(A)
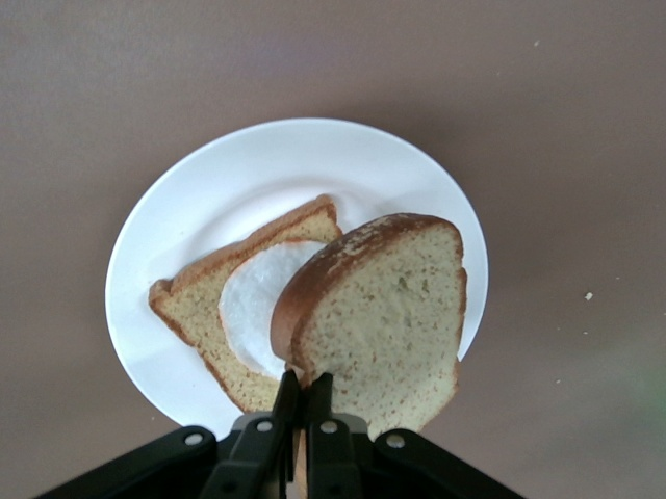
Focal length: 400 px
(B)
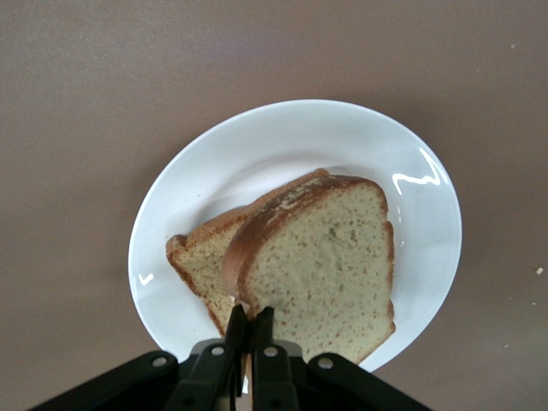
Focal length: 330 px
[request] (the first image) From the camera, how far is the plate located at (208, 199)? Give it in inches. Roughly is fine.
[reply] 8 inches
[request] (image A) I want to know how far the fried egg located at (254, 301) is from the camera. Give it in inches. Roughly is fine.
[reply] 9 inches
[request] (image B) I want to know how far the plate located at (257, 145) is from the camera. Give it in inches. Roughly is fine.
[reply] 8 inches
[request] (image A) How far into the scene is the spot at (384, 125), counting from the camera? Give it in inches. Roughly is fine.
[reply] 9 inches
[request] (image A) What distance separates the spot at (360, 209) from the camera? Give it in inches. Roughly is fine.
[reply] 9 inches
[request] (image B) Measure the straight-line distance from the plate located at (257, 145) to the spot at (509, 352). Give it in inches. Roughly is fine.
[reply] 13 inches
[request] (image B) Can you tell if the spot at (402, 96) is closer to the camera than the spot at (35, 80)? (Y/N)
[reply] N
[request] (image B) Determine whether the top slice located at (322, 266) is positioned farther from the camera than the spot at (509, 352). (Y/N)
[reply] N
